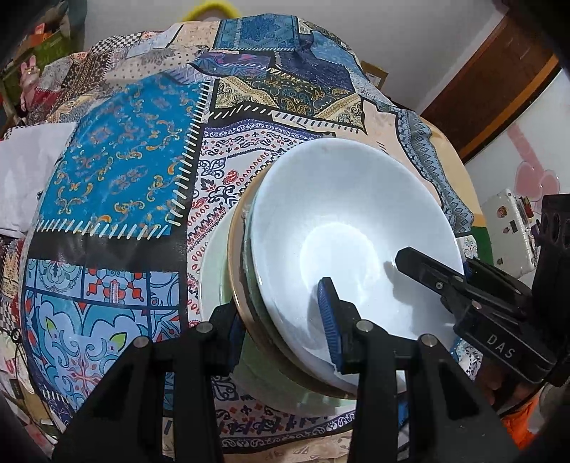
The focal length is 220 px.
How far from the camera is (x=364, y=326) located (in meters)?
0.075

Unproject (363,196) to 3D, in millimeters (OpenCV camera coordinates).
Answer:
(56, -25, 150)

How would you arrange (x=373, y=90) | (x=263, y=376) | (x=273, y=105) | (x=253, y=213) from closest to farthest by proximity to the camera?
(x=253, y=213) < (x=263, y=376) < (x=273, y=105) < (x=373, y=90)

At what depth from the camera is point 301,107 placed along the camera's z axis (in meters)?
0.279

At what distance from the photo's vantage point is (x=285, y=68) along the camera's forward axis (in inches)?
13.43

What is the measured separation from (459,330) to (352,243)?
95mm

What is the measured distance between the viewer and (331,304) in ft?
0.308

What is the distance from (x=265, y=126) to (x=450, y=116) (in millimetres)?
2258

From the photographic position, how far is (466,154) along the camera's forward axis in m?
0.948

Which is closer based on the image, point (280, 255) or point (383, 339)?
point (383, 339)

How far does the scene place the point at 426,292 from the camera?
0.134 metres

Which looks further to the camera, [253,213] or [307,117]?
[307,117]

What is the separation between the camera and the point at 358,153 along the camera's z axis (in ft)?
0.429

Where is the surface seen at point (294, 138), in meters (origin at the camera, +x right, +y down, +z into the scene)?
(0.010, -0.109, 0.241)

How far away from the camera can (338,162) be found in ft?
0.430

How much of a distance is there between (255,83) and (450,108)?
7.370ft

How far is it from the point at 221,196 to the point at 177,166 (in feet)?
0.201

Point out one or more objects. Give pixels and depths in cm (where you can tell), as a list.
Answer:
- white bowl [342, 221]: 15.3 cm
- folded white cloth [29, 171]
- white box [506, 228]
- patchwork tablecloth [118, 160]: 17.1 cm
- pale green plate [214, 271]: 13.3 cm
